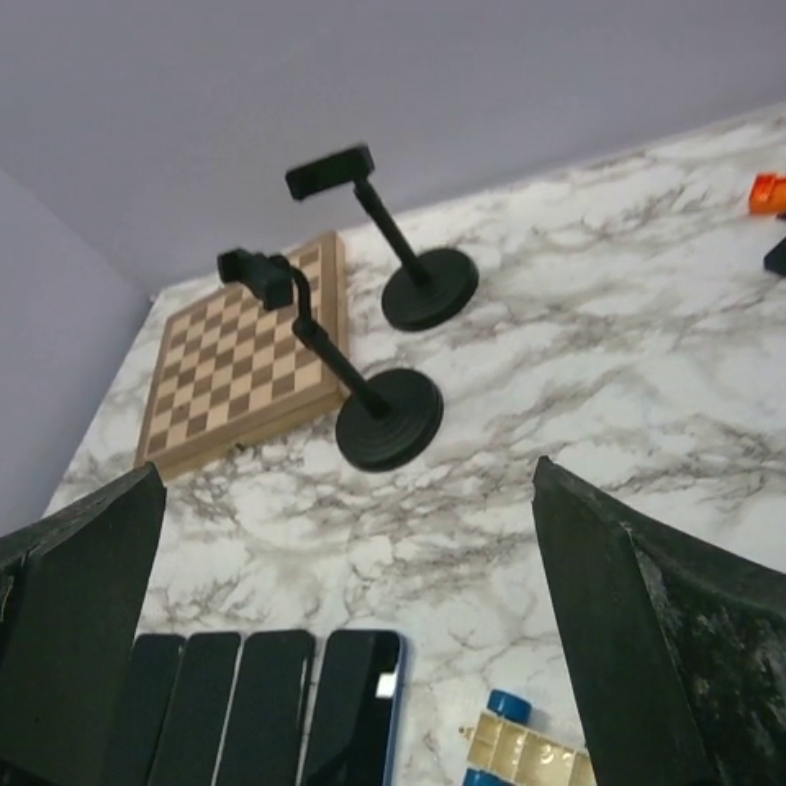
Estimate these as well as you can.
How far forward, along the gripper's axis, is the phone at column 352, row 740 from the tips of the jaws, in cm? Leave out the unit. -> 2.5
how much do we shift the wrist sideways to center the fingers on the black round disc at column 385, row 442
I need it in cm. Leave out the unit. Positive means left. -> -2.0
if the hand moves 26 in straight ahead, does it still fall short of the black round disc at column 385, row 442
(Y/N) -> N
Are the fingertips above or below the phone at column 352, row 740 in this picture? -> above
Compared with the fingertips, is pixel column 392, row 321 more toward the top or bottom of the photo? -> top
